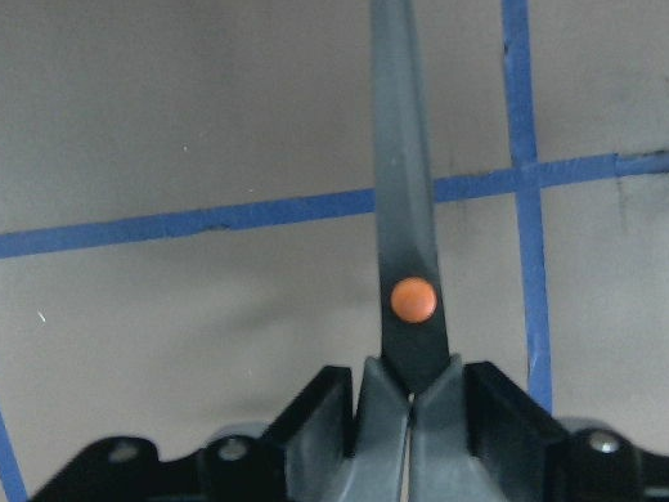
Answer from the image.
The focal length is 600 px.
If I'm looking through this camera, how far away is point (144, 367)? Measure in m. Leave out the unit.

0.263

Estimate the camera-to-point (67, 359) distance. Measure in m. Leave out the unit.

0.263

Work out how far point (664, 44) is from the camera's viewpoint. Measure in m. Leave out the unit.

0.228

